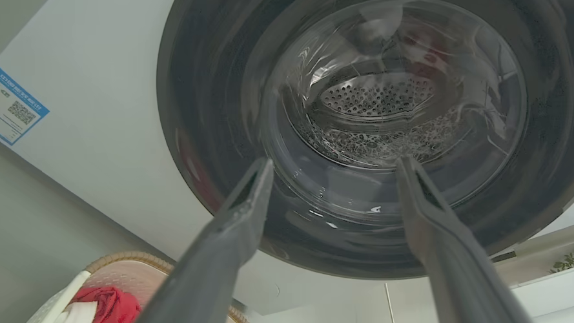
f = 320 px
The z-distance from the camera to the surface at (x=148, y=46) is 325 mm.
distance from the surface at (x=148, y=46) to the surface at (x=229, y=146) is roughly 126 mm
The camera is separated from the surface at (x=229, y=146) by 362 mm.
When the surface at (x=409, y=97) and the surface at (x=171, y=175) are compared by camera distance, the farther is the surface at (x=171, y=175).
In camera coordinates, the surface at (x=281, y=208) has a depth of 414 mm.
